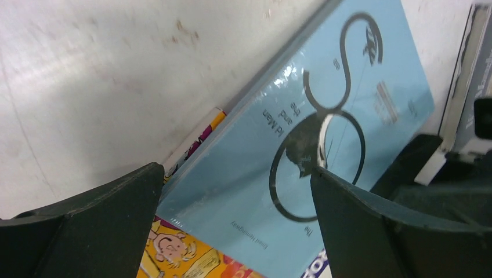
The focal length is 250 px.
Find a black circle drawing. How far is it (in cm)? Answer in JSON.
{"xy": [303, 144], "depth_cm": 17.0}
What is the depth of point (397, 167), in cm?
23.4
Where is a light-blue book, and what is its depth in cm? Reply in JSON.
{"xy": [332, 113], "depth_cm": 17.6}
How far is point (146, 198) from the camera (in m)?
0.13
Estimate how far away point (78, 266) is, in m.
0.08
